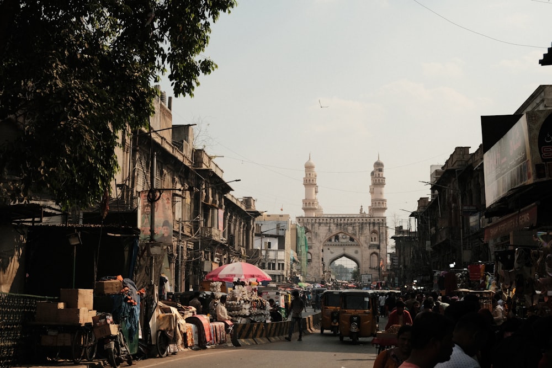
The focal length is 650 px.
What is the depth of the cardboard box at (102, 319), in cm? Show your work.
Edge pixels: (92, 320), (112, 317)
Real size ≈ 35.8 cm
Size in pixels = √((112 − 92)² + (320 − 317)²) = 20 px
Depth = focal length × real size / size in pixels = 650 × 35.8 / 20 = 1163.5 cm
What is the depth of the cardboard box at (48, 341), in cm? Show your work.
Edge pixels: (40, 340), (57, 340)
Real size ≈ 28.6 cm
Size in pixels = 57 − 40 = 17 px
Depth = focal length × real size / size in pixels = 650 × 28.6 / 17 = 1093.5 cm
